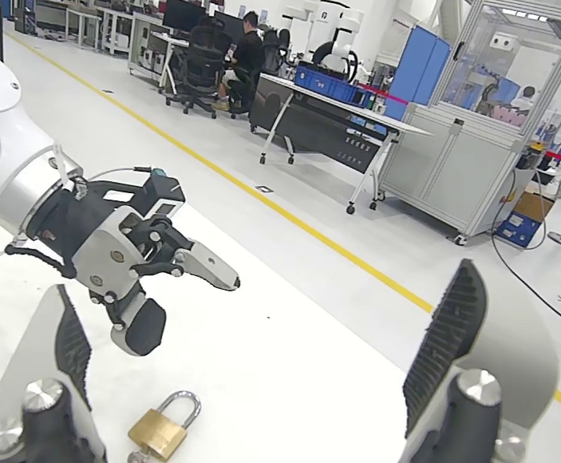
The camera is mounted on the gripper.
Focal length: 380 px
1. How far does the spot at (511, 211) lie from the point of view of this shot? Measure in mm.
About 3645 millimeters
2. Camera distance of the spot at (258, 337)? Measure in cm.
About 50.1 centimeters
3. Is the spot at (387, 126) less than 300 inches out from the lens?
Yes
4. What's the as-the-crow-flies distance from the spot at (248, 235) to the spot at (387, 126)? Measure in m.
About 1.481 meters
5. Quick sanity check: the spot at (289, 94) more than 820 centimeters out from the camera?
No
